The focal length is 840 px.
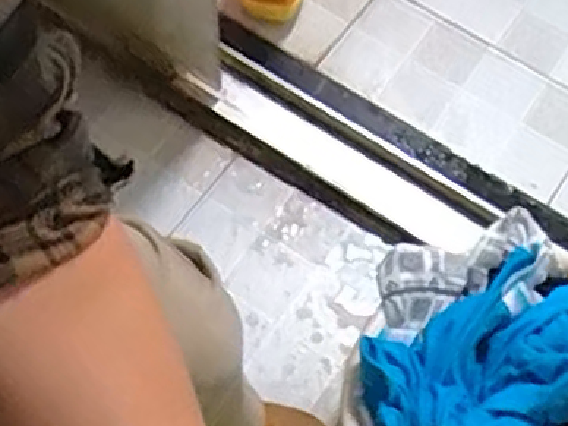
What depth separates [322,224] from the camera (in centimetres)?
90.4

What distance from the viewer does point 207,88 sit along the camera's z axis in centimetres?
92.5

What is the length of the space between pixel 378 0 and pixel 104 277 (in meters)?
0.769

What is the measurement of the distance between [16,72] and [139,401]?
127 millimetres

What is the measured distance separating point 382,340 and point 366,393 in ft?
0.163

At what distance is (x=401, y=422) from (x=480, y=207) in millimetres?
289

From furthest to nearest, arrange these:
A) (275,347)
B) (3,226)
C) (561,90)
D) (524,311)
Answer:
(561,90)
(275,347)
(524,311)
(3,226)

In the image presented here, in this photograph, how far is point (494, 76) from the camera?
0.969 metres

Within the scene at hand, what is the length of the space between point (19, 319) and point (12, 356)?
0.014 m

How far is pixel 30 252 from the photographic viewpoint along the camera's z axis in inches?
12.41

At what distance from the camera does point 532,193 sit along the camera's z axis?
89.9cm

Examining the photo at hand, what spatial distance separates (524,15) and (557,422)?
0.555 meters

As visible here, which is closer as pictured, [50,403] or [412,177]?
[50,403]

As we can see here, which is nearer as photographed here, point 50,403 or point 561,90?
point 50,403

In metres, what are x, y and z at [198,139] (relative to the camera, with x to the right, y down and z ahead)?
(-0.093, -0.079, 0.933)

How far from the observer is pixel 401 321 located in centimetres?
73.5

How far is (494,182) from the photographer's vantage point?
90.8cm

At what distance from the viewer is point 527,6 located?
3.397 ft

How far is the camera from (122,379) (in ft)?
1.043

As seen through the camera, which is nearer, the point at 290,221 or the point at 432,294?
the point at 432,294

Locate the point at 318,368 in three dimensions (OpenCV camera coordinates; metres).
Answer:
(0.035, 0.157, 0.844)

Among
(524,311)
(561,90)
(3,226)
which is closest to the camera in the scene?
(3,226)

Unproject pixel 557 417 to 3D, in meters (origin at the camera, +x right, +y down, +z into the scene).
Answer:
(0.219, 0.164, 0.659)
